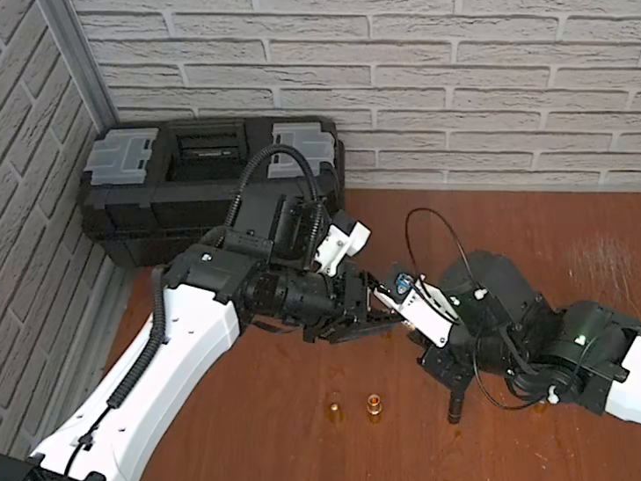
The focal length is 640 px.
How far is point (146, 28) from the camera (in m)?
1.016
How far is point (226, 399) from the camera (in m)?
0.954
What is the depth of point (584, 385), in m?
0.515
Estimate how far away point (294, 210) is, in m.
0.657
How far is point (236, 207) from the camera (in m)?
0.638
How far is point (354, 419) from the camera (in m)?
0.935
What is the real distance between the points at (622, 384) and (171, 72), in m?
0.915
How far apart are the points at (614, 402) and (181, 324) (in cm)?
35.5
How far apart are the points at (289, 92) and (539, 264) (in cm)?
53.1
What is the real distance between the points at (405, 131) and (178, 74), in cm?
40.4
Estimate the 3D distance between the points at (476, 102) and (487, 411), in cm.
53.4
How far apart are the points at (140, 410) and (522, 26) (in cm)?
81.5
